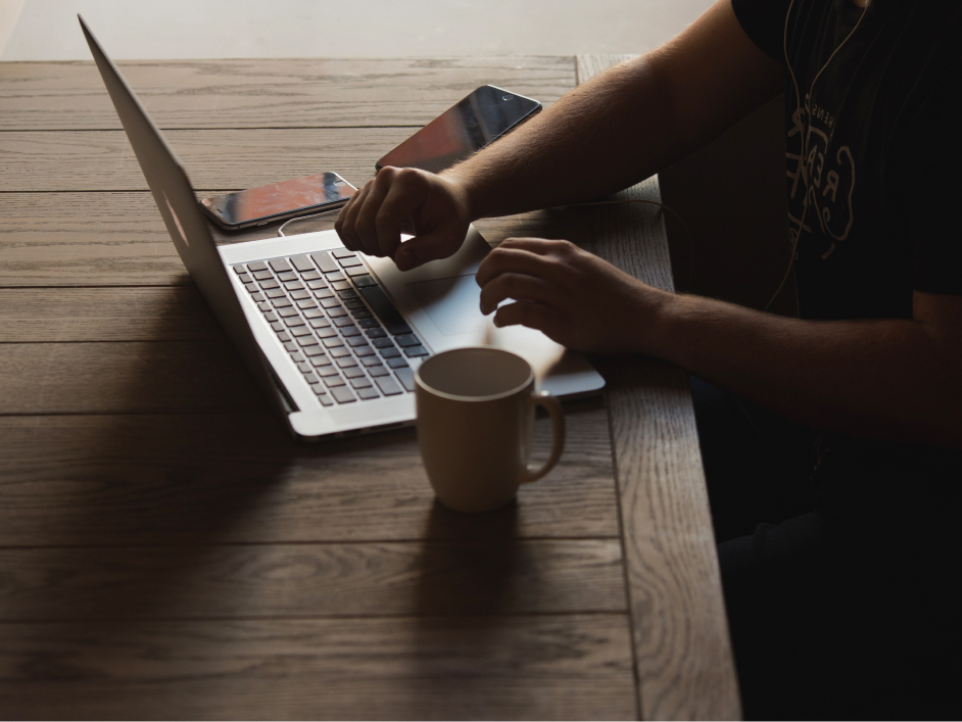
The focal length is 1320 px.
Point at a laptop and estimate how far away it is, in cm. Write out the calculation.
Location: (331, 305)
Edges: (78, 15), (588, 395)
Size in pixels = √((588 − 78)² + (395 − 15)²) = 636 px
Actual size ≈ 49.2 cm
Depth = focal length × actual size / size in pixels = 1320 × 49.2 / 636 = 102.1 cm
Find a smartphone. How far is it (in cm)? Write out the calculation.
Location: (463, 130)
Edges: (377, 169), (536, 101)
Size in pixels = √((536 − 377)² + (169 − 101)²) = 173 px
Actual size ≈ 17.4 cm
Depth = focal length × actual size / size in pixels = 1320 × 17.4 / 173 = 132.8 cm
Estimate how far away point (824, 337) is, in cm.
99.1
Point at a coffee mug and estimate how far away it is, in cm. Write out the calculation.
Location: (480, 427)
Edges: (474, 349), (488, 511)
Size in pixels = √((488 − 474)² + (511 − 349)²) = 163 px
Actual size ≈ 10.5 cm
Depth = focal length × actual size / size in pixels = 1320 × 10.5 / 163 = 85.0 cm
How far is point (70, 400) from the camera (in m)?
0.980
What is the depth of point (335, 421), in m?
0.937
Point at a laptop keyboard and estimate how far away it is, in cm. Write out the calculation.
Location: (335, 324)
Edges: (259, 260), (411, 391)
Size in pixels = √((411 − 259)² + (391 − 260)²) = 201 px
Actual size ≈ 15.7 cm
Depth = focal length × actual size / size in pixels = 1320 × 15.7 / 201 = 103.1 cm
